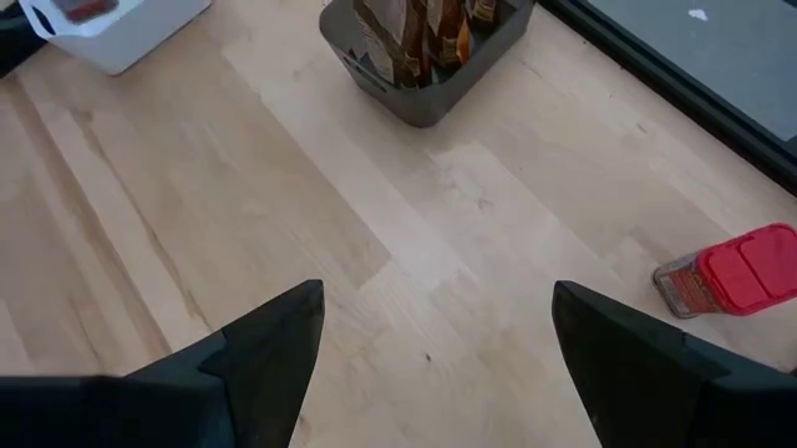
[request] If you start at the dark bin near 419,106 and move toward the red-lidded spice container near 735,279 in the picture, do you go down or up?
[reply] Down
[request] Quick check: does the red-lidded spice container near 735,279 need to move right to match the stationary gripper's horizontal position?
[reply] No
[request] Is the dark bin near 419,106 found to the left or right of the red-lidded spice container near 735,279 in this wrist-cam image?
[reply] Left
